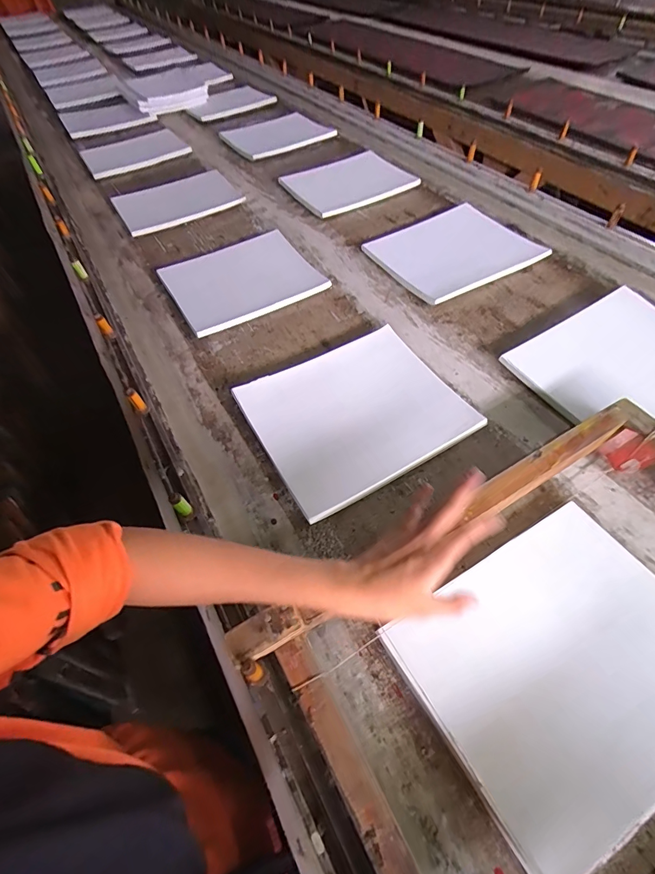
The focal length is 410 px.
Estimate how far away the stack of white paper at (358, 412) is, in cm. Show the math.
Edges: (283, 483), (450, 386)
Actual size ~ 27.1 cm
Apparent size = sqrt((450 - 283)**2 + (483 - 386)**2) = 193 px
Distance = focal length * actual size / apparent size = 410 * 27.1 / 193 = 57.6 cm
